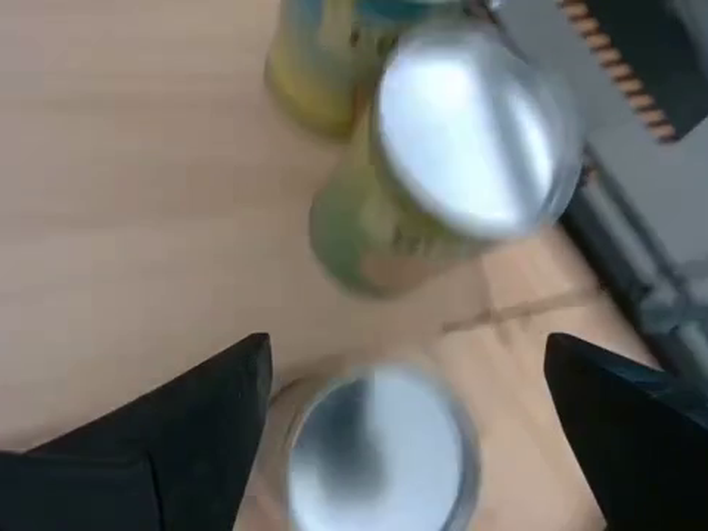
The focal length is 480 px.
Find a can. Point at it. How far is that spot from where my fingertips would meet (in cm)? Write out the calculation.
Where the fingertips would meet: at (417, 350), depth ≈ 10.9 cm
Can: at (455, 177), depth ≈ 14.0 cm
Ahead = object depth − fingertip depth = 14.0 − 10.9 = 3.1 cm
Right of the fingertips ≈ 1.4 cm
Down from the fingertips ≈ -4.5 cm
Total distance = √(ahead² + right² + down²) = √(3.1² + 1.4² + (-4.5)²) = 5.6 cm
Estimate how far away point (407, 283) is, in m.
0.207
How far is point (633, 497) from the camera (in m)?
0.079
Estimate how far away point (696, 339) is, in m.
0.345
